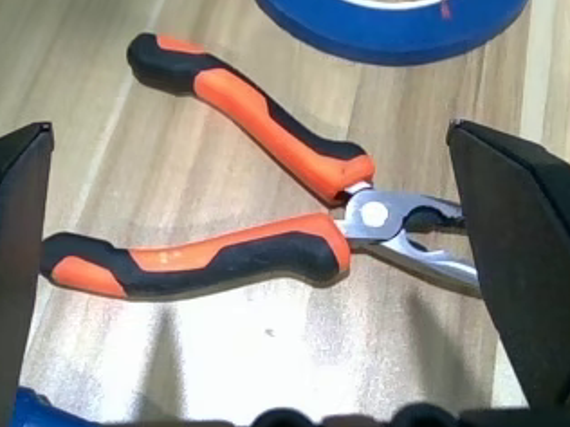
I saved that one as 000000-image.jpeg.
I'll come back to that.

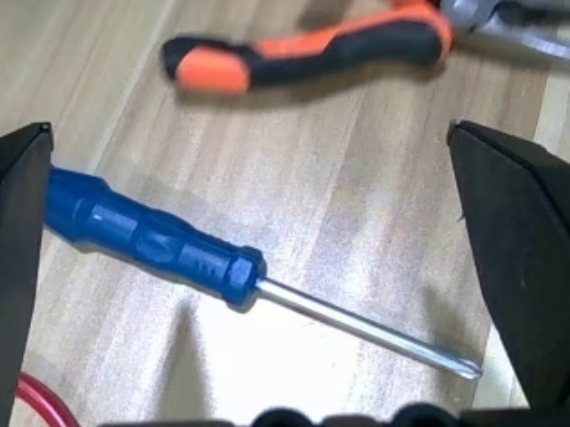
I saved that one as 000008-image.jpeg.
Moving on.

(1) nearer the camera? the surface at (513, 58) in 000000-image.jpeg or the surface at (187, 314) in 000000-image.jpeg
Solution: The surface at (187, 314) in 000000-image.jpeg
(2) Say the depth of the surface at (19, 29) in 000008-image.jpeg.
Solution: 0.287 m
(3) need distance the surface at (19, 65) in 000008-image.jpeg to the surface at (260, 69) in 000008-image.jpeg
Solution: 0.104 m
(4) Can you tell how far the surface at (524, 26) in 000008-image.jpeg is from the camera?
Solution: 0.279 m
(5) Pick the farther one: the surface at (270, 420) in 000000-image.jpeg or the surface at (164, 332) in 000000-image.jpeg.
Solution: The surface at (164, 332) in 000000-image.jpeg
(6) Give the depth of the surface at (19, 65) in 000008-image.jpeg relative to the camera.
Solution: 0.281 m
